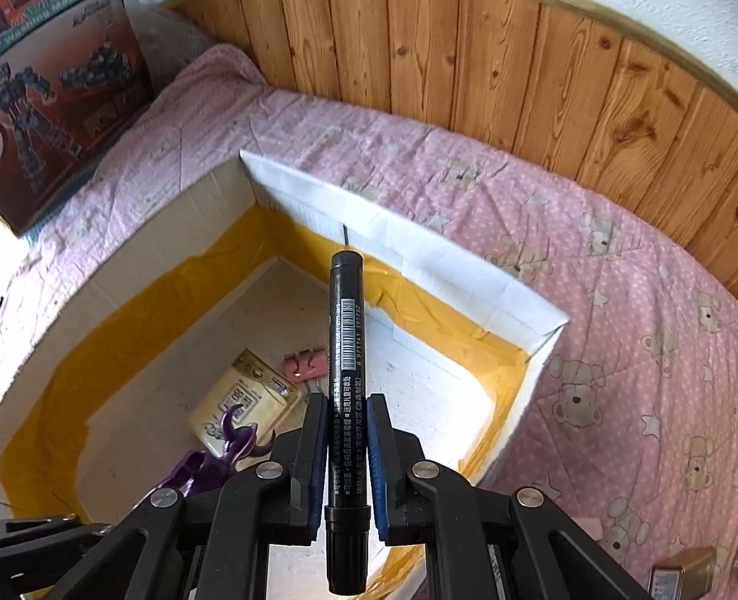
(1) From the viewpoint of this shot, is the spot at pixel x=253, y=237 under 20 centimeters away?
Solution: no
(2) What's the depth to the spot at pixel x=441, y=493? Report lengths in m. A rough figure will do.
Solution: Somewhere near 0.07 meters.
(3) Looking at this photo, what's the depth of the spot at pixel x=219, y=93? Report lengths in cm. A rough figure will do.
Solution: Depth: 48 centimeters.
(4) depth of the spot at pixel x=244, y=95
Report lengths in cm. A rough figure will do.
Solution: 49 centimeters.
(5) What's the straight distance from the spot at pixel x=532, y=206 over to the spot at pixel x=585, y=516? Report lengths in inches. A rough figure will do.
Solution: The distance is about 12 inches.
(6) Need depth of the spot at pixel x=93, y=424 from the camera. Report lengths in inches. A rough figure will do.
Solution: Its depth is about 8 inches.
